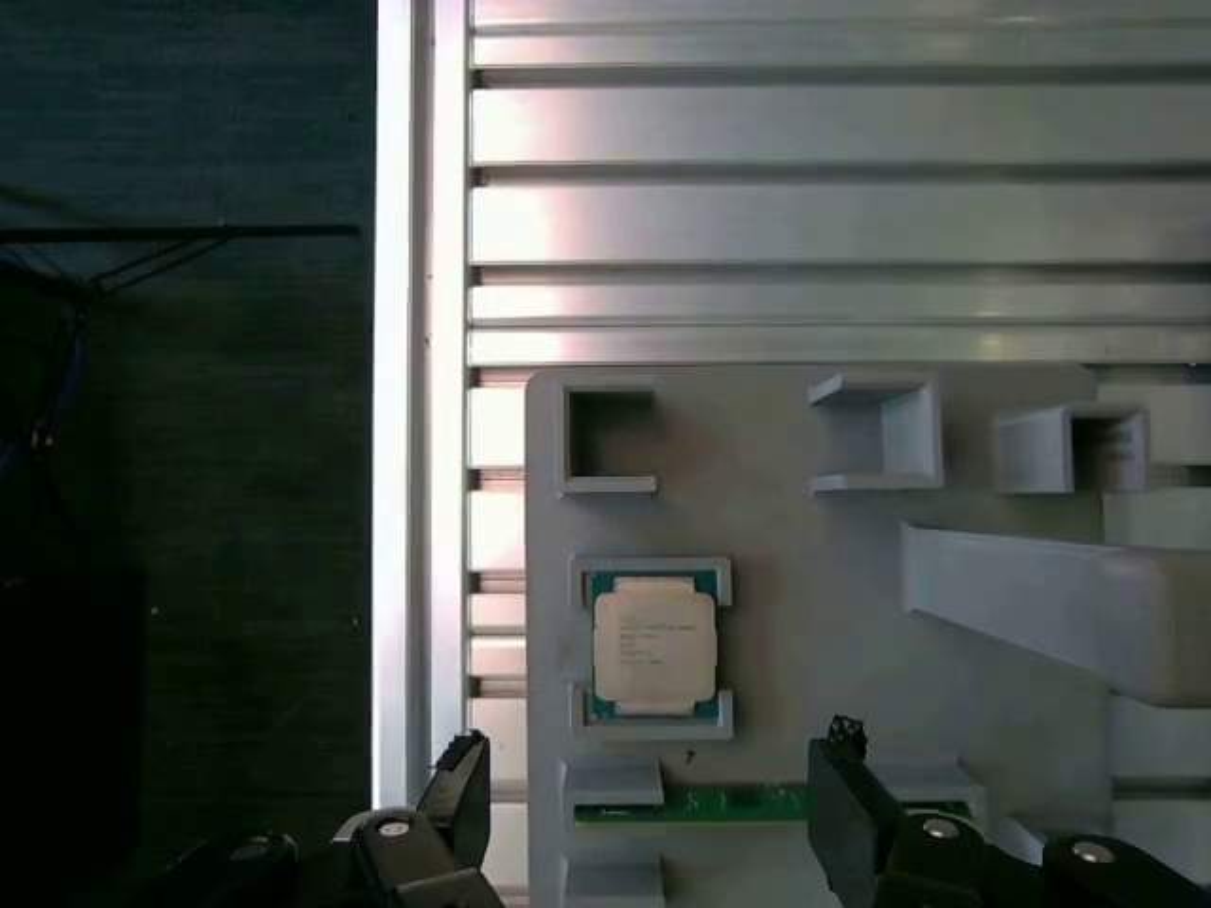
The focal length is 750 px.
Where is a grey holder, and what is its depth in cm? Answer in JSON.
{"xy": [894, 411], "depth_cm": 27.1}
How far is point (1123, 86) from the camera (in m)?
0.291
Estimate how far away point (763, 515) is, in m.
0.282
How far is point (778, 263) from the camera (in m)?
0.292
